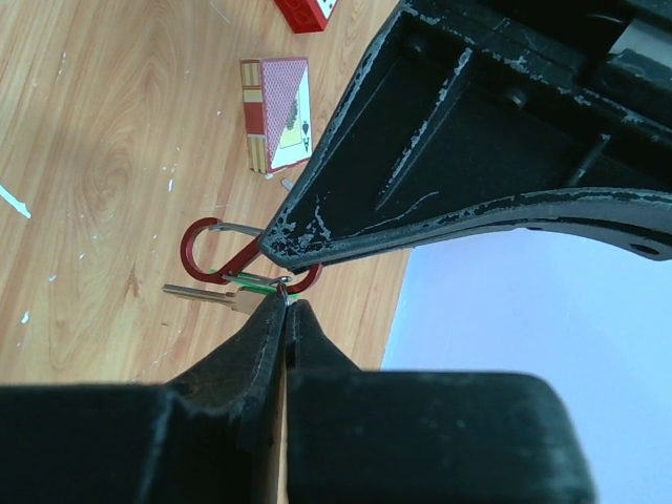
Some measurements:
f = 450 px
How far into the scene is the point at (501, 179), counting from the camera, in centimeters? 12.1
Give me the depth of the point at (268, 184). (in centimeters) 40.8
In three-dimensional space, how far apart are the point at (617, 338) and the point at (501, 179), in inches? 24.0
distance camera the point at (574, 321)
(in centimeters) 64.3
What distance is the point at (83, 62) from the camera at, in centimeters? 24.6
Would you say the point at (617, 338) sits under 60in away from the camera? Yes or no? yes
